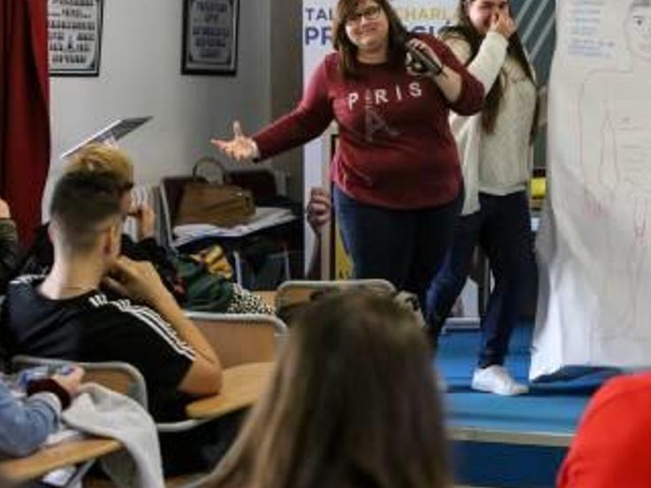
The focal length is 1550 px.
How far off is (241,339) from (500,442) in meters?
1.36

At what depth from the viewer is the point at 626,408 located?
6.98 feet

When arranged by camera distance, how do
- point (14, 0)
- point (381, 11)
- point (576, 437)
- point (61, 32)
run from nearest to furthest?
point (576, 437), point (381, 11), point (14, 0), point (61, 32)

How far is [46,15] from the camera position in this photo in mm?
6094

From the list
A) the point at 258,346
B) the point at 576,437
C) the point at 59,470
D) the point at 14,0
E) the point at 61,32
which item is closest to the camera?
the point at 576,437

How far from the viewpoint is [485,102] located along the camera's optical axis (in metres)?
5.26

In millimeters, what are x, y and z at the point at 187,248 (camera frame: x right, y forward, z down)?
(-637, 7190, 19)

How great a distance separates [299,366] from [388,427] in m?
0.12

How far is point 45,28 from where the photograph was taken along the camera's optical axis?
19.6 ft

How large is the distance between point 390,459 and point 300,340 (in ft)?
0.54

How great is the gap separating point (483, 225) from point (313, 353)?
12.6ft

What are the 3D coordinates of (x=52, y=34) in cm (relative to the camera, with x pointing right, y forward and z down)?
(-120, 689, -92)

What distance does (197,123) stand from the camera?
8178 millimetres

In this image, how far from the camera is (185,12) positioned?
8000 mm

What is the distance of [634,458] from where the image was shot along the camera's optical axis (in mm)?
2114

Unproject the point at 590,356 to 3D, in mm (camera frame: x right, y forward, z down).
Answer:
(891, 5161, 379)

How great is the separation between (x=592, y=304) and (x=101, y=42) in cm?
311

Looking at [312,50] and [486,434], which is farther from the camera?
[312,50]

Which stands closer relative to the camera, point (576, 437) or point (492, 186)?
point (576, 437)

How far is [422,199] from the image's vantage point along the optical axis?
4881 millimetres

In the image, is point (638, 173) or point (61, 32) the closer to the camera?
point (638, 173)

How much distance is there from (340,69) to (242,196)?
9.16ft

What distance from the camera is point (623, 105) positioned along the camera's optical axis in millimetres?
5000
